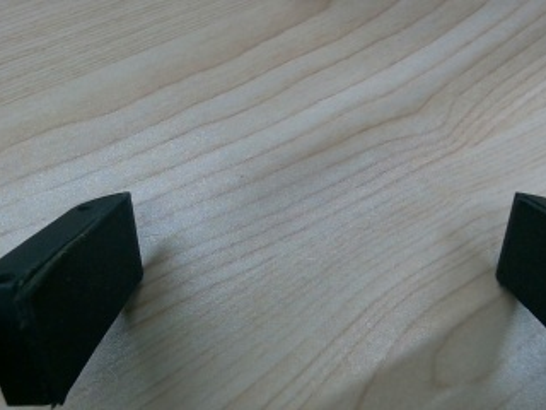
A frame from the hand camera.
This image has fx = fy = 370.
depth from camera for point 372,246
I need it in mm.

roughly 106 millimeters

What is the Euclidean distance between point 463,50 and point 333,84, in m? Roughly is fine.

roughly 0.05 meters

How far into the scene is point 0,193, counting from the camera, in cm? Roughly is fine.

roughly 11 centimeters

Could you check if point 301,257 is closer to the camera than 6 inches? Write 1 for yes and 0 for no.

1

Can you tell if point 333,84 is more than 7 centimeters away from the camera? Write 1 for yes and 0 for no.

1

